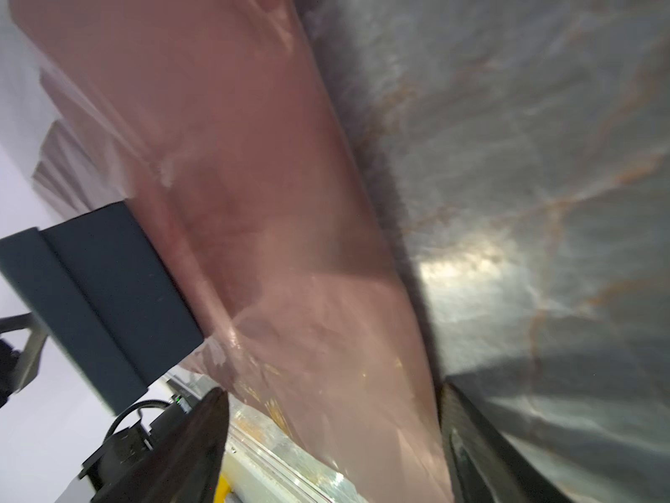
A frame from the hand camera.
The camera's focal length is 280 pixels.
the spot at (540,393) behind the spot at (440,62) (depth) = 21 mm
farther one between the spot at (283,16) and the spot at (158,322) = The spot at (158,322)
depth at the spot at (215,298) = 187 mm
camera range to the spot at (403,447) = 125 mm
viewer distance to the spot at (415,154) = 65 mm
